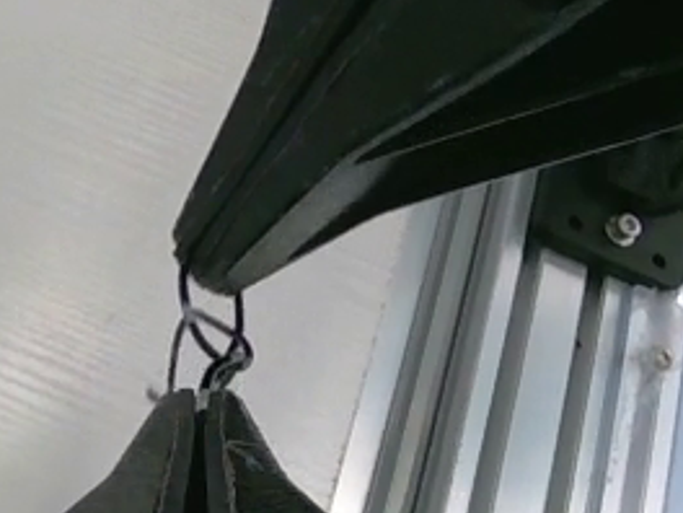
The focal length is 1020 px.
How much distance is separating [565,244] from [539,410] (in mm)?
71

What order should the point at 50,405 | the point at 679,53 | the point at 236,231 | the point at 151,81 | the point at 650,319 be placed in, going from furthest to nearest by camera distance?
the point at 650,319, the point at 151,81, the point at 50,405, the point at 236,231, the point at 679,53

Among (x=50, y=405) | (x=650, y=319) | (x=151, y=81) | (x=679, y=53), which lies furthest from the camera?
(x=650, y=319)

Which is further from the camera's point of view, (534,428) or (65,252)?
(534,428)

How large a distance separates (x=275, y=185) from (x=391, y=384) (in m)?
0.247

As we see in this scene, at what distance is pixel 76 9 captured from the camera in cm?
38.6

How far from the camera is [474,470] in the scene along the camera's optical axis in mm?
380

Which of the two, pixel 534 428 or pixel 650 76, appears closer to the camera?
pixel 650 76

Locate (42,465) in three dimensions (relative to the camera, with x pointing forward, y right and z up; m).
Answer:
(0.317, -0.097, -0.067)

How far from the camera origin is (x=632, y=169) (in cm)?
44.0

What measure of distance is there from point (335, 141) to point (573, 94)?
0.098 ft

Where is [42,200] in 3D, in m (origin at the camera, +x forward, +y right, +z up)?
(0.351, -0.106, 0.020)

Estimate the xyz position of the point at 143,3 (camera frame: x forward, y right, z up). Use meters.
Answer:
(0.398, -0.079, 0.099)

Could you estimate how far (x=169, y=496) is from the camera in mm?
101

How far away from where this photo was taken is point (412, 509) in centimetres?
36.5

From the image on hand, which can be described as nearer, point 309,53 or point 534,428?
point 309,53

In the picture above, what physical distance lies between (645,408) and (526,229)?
8.5cm

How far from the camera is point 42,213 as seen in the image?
0.349m

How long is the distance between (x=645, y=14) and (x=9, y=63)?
0.964 feet

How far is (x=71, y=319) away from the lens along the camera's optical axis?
0.339 meters

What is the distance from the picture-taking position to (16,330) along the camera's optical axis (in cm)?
33.0

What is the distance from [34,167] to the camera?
1.164 feet

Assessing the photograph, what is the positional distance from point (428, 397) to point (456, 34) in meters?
0.282
